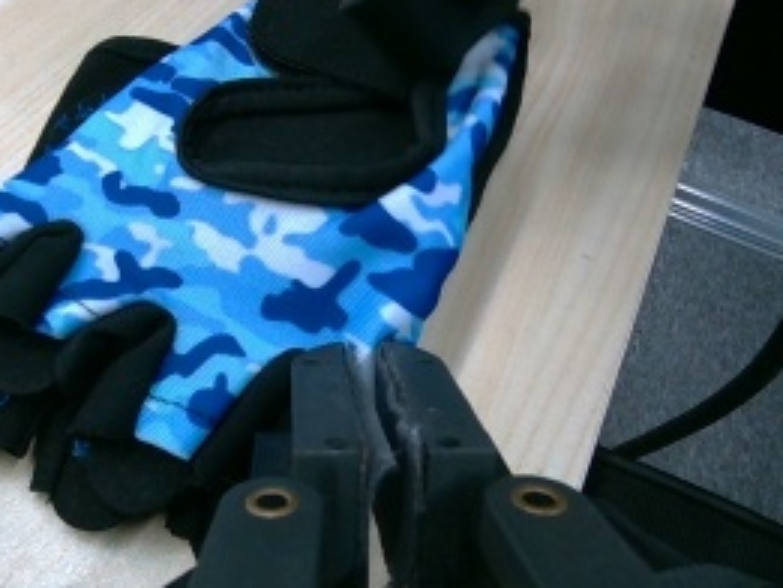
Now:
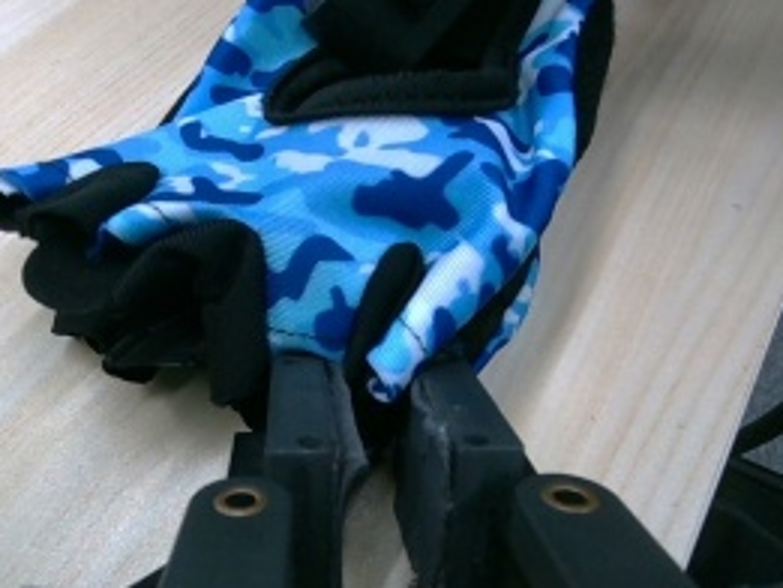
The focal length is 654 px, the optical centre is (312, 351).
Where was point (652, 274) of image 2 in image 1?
[513, 325]
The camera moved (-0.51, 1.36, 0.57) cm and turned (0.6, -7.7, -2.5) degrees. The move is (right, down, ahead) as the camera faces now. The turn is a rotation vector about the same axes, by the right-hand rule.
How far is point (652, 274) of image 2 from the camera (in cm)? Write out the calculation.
Match in image 1: (513, 325)
Lens distortion: small
Corrected for the turn = (513, 325) rotated by (-0.6, 7.7, 2.5) degrees = (615, 342)
Disparity in y = 342 - 274 = 68 px
Pixels from centre = 342 - 351 = -9 px
Depth = (focal length × move down - pixels from centre × move ahead) / disparity = (654 × 1.36 - (-9) × 0.57) / 68 = (889.44 - (-5.13)) / 68 = 894.57 / 68 = 13.2 cm
